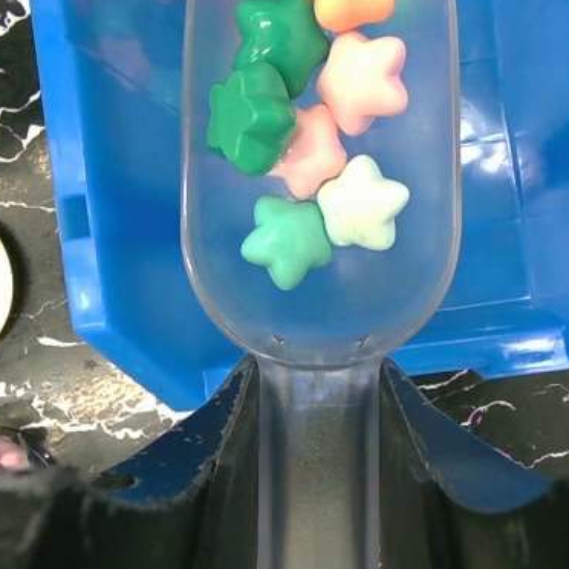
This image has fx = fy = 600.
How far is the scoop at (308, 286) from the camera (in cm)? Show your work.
True size ≈ 5.1 cm
Endpoints: (193, 286), (447, 286)
Size in pixels = 447 - 193 = 254 px
Distance = focal length * true size / size in pixels = 600 * 5.1 / 254 = 12.0 cm
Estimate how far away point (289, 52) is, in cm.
11.4
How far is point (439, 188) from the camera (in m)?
0.119
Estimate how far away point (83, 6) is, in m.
0.166
